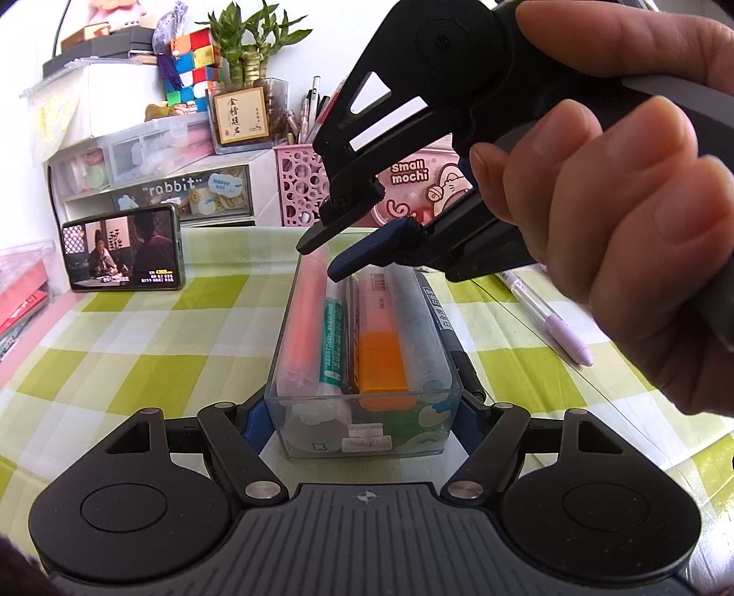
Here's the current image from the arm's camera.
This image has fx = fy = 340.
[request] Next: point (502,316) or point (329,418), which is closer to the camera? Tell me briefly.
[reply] Point (329,418) is closer.
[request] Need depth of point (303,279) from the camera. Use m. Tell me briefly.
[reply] I'd say 0.182 meters.
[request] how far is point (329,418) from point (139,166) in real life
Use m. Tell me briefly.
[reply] Close to 0.273 meters.
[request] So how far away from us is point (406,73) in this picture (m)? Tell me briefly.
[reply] Maybe 0.096 meters.
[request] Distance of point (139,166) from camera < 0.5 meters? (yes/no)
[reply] Yes
